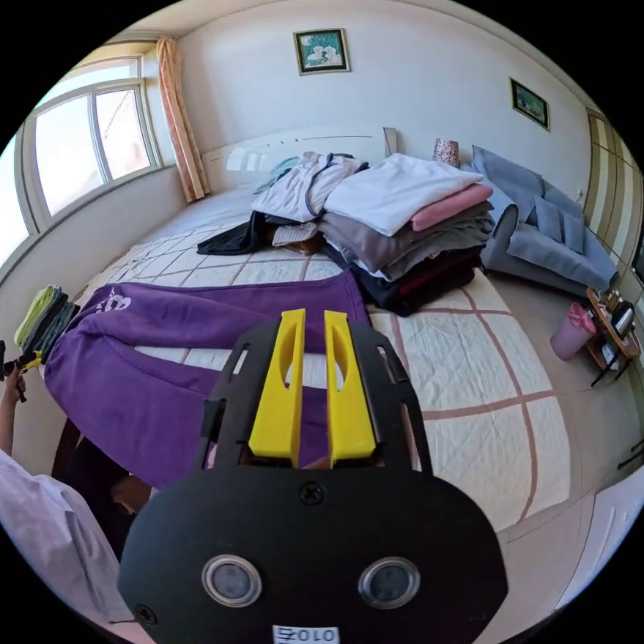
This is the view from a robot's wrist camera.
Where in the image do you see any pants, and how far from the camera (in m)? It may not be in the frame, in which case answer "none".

(141, 399), 0.230 meters

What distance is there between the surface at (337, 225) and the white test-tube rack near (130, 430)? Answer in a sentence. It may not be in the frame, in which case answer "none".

none

